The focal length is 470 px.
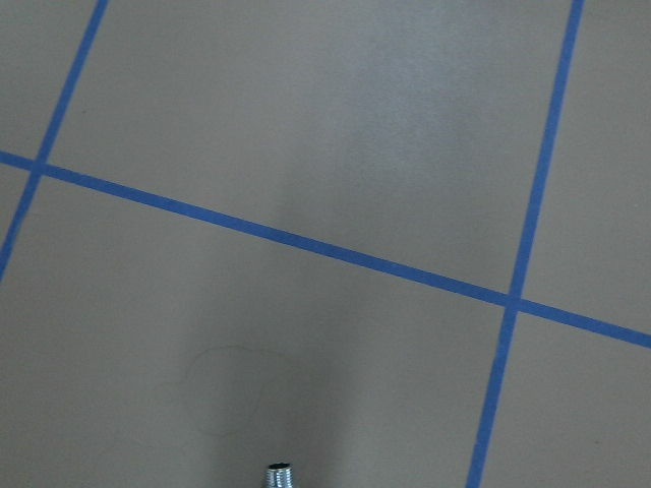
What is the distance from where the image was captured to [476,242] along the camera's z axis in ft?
1.232

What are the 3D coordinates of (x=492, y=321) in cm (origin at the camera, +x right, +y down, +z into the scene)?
(13.0, 6.2, 36.6)

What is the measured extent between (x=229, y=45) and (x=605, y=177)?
334 mm

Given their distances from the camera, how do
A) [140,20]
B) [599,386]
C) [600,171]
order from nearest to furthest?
[599,386], [600,171], [140,20]

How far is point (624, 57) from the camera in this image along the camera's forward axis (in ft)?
1.295

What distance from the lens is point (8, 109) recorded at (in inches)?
15.92

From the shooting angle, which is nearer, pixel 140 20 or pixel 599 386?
pixel 599 386

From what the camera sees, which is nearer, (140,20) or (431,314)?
(431,314)

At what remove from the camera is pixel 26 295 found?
1.247ft

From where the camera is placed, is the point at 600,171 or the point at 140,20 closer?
the point at 600,171

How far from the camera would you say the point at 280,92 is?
399 mm

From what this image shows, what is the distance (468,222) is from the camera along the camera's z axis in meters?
0.378

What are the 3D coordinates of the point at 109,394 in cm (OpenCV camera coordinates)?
(-16.9, 12.0, 36.6)

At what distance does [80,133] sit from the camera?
1.310 feet

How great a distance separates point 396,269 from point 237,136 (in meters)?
0.172

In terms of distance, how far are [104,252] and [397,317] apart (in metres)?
0.243

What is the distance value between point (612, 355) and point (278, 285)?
0.867 feet

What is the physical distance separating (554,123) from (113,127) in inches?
14.59

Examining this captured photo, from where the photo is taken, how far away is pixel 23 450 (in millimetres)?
362

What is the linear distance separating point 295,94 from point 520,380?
11.54 inches

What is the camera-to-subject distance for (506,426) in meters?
0.354

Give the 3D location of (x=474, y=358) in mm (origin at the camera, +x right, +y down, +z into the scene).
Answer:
(115, 90, 362)

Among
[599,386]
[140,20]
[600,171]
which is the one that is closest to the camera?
[599,386]
